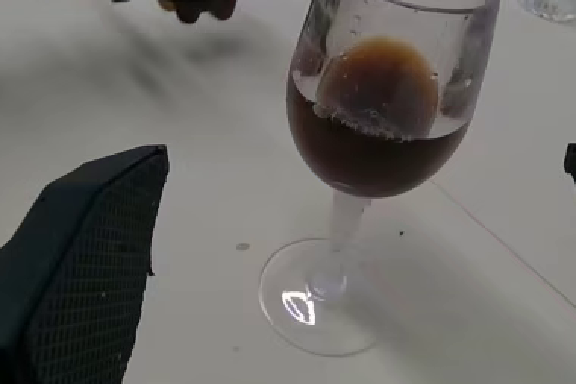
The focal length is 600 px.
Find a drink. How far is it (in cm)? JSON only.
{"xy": [370, 132], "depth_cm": 19.2}
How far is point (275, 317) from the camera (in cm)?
27.7
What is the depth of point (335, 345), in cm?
27.1
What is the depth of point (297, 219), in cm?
32.7
